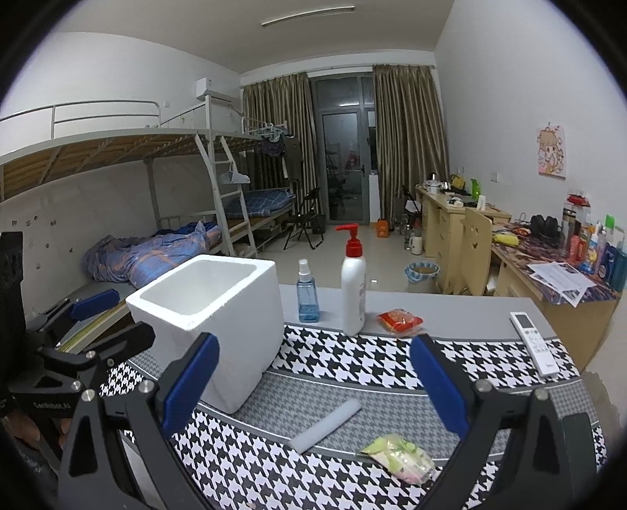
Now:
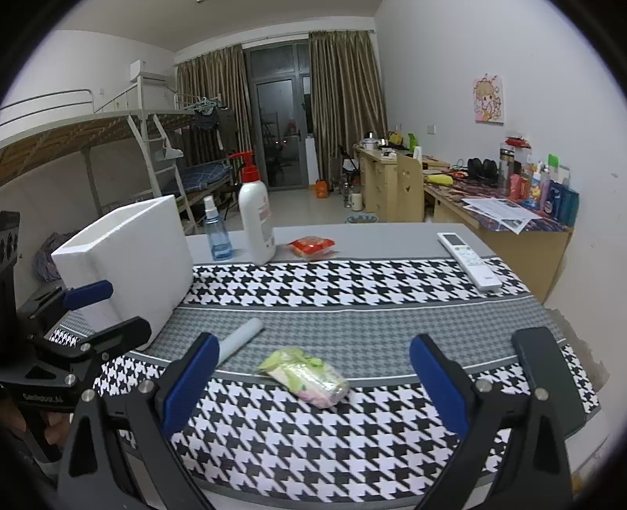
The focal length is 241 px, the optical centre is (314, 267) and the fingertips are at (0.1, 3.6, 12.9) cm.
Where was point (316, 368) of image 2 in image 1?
[414, 454]
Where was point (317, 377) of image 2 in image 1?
[415, 463]
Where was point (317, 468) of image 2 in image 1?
out of view
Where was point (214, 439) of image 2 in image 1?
[312, 506]
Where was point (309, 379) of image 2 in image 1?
[408, 464]
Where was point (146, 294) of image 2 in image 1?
[242, 361]
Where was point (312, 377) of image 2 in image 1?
[411, 462]
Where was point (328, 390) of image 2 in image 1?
[422, 472]
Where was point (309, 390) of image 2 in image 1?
[406, 472]
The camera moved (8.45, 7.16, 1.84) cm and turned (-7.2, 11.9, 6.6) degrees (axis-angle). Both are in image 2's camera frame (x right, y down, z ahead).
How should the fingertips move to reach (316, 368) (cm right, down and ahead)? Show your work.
Match in image 1: (414, 454)
Lens distortion: too large to triangulate
Estimated depth ≈ 20.7 cm
Right of the camera ≈ 0.2 cm
Down from the camera ≈ 9.3 cm
Offset = (right, down, depth) - fingertips = (0.2, 9.3, 20.7) - (0.1, 3.6, 12.9) = (0.1, 5.7, 7.8) cm
Is that point where the fingertips would close? no
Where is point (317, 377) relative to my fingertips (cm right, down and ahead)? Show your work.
Match in image 1: (415, 463)
Lens distortion: too large to triangulate
Estimated depth ≈ 19.9 cm
Right of the camera ≈ 0.3 cm
Down from the camera ≈ 9.9 cm
Offset = (right, down, depth) - fingertips = (0.3, 9.9, 19.9) - (0.1, 3.6, 12.9) = (0.2, 6.3, 7.0) cm
Is that point where the fingertips would close? no
